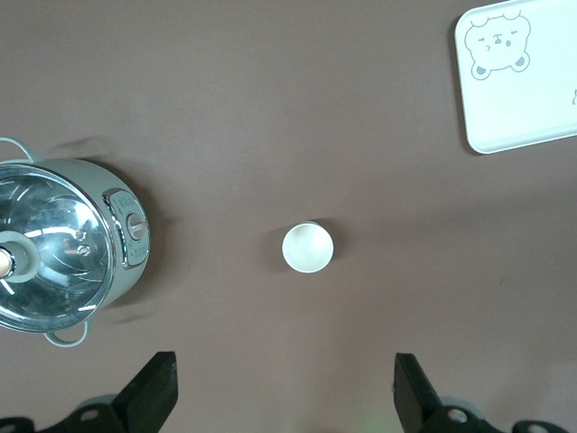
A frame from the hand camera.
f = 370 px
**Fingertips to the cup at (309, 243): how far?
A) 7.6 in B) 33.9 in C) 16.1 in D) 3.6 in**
C

